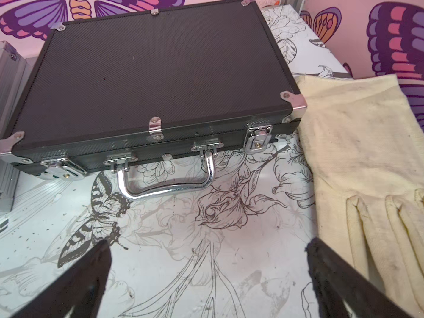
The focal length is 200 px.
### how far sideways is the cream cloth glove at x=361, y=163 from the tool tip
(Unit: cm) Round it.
right: 15 cm

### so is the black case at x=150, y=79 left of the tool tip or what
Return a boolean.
true

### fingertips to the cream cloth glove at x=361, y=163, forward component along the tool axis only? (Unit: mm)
110 mm

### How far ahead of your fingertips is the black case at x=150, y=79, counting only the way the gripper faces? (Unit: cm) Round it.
16 cm

